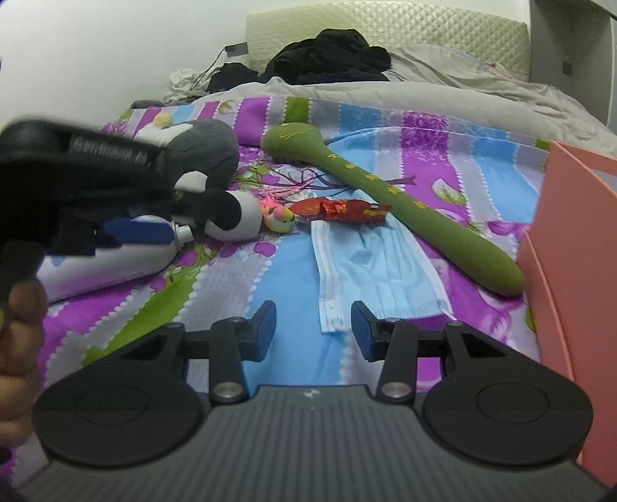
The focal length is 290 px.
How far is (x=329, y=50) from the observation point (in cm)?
76.0

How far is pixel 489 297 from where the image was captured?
19.3cm

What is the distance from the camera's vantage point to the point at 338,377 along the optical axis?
154 mm

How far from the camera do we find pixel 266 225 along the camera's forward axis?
0.919 feet

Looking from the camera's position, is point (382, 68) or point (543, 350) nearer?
point (543, 350)

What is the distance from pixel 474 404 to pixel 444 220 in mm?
215

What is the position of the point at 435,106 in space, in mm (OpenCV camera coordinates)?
(220, -239, 440)

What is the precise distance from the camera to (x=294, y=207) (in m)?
0.295

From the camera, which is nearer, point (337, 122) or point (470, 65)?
point (337, 122)

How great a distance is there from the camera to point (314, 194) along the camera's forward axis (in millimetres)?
340

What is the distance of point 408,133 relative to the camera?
412mm

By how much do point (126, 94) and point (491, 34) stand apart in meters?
2.129

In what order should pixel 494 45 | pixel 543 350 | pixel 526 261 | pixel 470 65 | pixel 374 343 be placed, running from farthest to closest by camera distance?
pixel 494 45
pixel 470 65
pixel 526 261
pixel 543 350
pixel 374 343

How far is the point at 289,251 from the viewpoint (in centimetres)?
25.8

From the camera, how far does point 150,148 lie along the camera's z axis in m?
0.105

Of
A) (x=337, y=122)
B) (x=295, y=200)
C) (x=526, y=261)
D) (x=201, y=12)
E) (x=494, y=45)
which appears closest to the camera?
(x=526, y=261)

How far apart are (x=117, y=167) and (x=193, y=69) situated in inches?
73.13

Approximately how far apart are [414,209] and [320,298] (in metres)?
0.129

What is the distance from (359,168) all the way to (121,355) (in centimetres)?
31.1

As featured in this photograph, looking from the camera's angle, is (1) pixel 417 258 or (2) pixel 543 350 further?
(1) pixel 417 258

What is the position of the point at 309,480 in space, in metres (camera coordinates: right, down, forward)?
(-0.001, 0.041, 0.036)

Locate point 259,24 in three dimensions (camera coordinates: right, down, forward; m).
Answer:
(-0.344, -1.412, 1.461)

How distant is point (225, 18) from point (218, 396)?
2.223 metres
